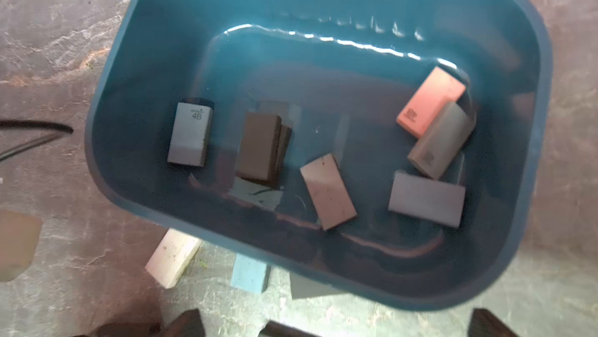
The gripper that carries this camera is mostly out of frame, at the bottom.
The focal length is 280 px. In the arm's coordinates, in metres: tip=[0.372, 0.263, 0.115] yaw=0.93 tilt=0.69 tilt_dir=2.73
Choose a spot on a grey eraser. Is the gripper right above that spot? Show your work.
Grey eraser: pixel (427, 199)
Where the gripper would land: (350, 304)
Offset right in the image ~ 0.044 m
Offset up in the image ~ 0.050 m
Image right, in the arm's axes = (cos(yaw), sin(yaw)) = (cos(0.93), sin(0.93)) = (0.598, 0.802)
Image up, in the arm's axes = (-sin(yaw), cos(yaw)) = (-0.802, 0.598)
Move = offset right * image right + offset up * image up = 0.044 * (0.598, 0.802) + 0.050 * (-0.802, 0.598) = (-0.014, 0.065) m
Goal = tip + move = (0.372, 0.263) + (-0.014, 0.065) = (0.358, 0.328) m
Length of the move = sqrt((-0.014)**2 + 0.065**2) = 0.066 m
Lined up (within 0.02 m)? 0.066 >= 0.02, so no
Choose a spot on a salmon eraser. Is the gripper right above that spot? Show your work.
Salmon eraser: pixel (441, 88)
Where the gripper would land: (350, 304)
Offset right in the image ~ 0.057 m
Offset up in the image ~ 0.121 m
Image right, in the arm's axes = (cos(yaw), sin(yaw)) = (cos(0.93), sin(0.93)) = (0.598, 0.802)
Image up, in the arm's axes = (-sin(yaw), cos(yaw)) = (-0.802, 0.598)
Move = offset right * image right + offset up * image up = 0.057 * (0.598, 0.802) + 0.121 * (-0.802, 0.598) = (-0.063, 0.118) m
Goal = tip + move = (0.372, 0.263) + (-0.063, 0.118) = (0.309, 0.381) m
Length of the move = sqrt((-0.063)**2 + 0.118**2) = 0.134 m
Lined up (within 0.02 m)? 0.134 >= 0.02, so no
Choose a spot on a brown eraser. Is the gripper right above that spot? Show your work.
Brown eraser: pixel (255, 169)
Where the gripper would land: (350, 304)
Offset right in the image ~ -0.070 m
Offset up in the image ~ 0.069 m
Image right, in the arm's axes = (cos(yaw), sin(yaw)) = (cos(0.93), sin(0.93)) = (0.598, 0.802)
Image up, in the arm's axes = (-sin(yaw), cos(yaw)) = (-0.802, 0.598)
Move = offset right * image right + offset up * image up = -0.070 * (0.598, 0.802) + 0.069 * (-0.802, 0.598) = (-0.097, -0.015) m
Goal = tip + move = (0.372, 0.263) + (-0.097, -0.015) = (0.275, 0.248) m
Length of the move = sqrt((-0.097)**2 + (-0.015)**2) = 0.098 m
Lined up (within 0.02 m)? 0.098 >= 0.02, so no
